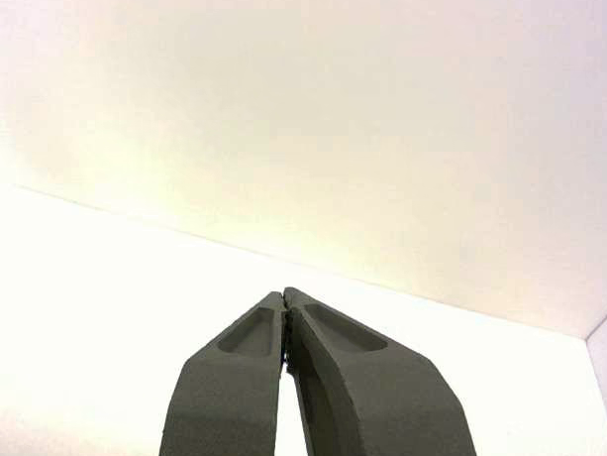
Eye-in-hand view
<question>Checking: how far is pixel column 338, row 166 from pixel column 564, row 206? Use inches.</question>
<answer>Close to 11 in.</answer>
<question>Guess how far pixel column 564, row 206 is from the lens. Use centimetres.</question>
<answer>Depth: 55 cm.</answer>
